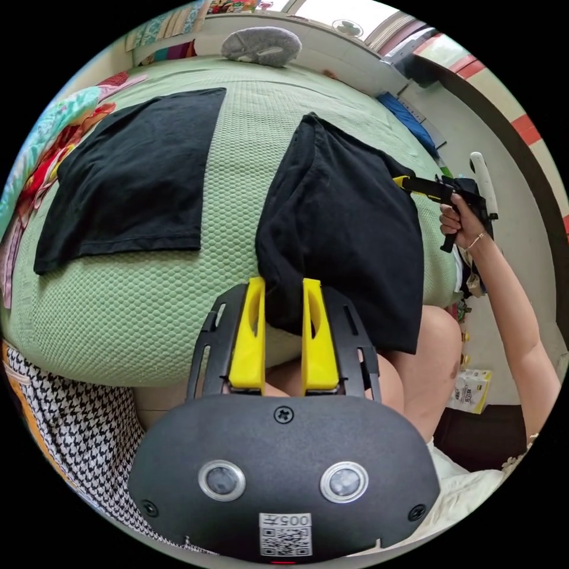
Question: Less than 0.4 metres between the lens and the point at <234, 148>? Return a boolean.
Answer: True

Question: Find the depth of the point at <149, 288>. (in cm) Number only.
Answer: 14.5

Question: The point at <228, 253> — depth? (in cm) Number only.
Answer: 18.4

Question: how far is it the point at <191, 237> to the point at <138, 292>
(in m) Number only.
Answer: 0.087

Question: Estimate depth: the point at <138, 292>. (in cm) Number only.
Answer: 13.9

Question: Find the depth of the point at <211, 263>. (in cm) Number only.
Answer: 17.7

